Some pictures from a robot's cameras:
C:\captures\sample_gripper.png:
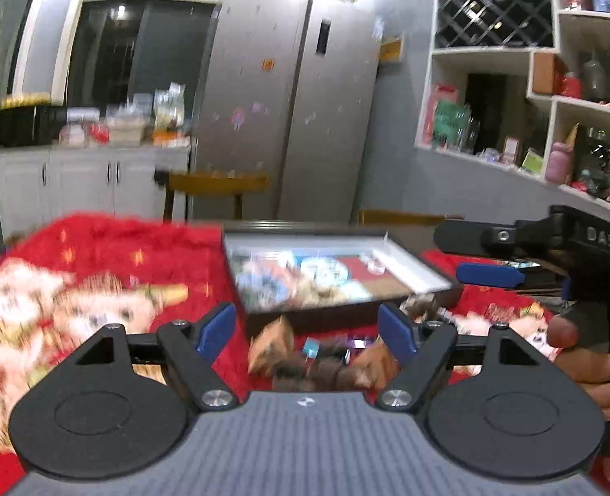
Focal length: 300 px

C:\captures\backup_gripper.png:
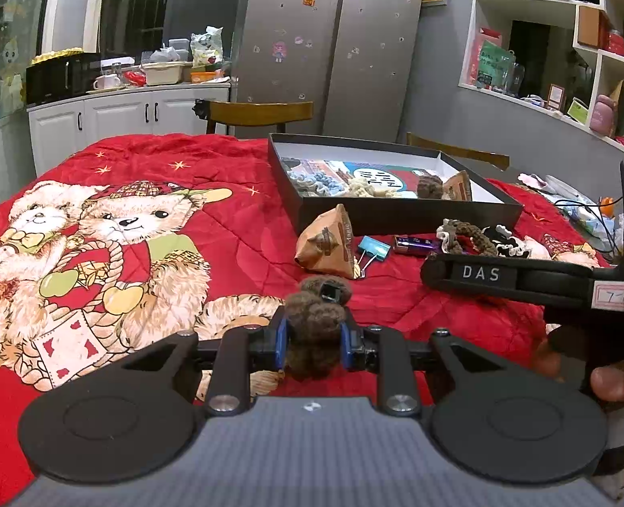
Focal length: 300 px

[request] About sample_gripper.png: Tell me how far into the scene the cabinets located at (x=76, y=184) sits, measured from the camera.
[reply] approx. 1419 mm
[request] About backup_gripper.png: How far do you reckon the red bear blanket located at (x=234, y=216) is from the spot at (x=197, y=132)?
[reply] approx. 1586 mm
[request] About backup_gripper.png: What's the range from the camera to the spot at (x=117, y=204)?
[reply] approx. 286 mm
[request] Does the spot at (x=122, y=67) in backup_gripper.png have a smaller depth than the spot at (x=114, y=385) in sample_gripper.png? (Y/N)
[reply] N
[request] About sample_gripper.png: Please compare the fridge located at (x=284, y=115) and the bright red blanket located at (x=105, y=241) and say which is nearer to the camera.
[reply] the bright red blanket
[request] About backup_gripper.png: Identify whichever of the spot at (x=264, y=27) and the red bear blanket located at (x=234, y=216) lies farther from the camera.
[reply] the spot at (x=264, y=27)
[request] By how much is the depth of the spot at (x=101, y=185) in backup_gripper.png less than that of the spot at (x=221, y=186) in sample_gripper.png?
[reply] 855 mm
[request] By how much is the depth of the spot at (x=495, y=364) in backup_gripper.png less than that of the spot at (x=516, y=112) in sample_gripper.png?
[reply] 1016 mm
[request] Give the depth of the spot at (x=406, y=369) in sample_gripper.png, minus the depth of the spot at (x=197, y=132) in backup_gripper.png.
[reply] -1527 mm
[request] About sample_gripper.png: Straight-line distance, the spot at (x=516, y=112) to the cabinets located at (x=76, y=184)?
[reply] approx. 2418 mm
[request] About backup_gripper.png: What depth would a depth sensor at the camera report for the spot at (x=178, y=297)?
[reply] approx. 193 mm
